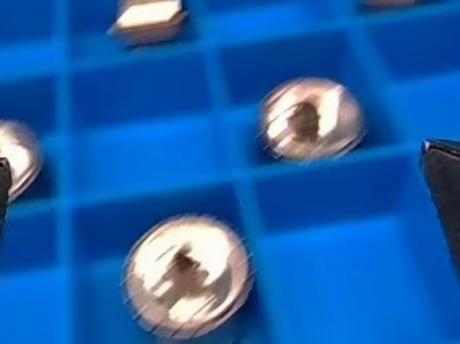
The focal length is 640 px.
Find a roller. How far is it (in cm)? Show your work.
Pixel: (187, 275)
Edges: (122, 288), (251, 288)
Size in pixels = 251 - 122 = 129 px
Physical size ≈ 3.5 cm
Depth = focal length * physical size / size in pixels = 640 * 3.5 / 129 = 17.4 cm
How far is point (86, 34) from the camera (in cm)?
26.5
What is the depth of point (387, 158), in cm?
18.6
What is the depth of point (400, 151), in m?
0.186
